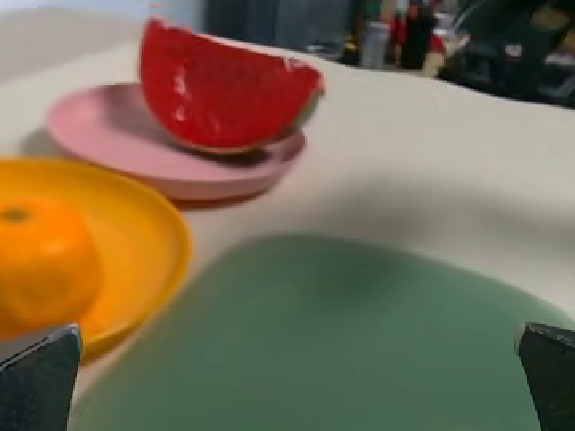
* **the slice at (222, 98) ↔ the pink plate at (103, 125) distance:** 10.0 centimetres
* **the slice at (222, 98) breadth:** 7.9 centimetres
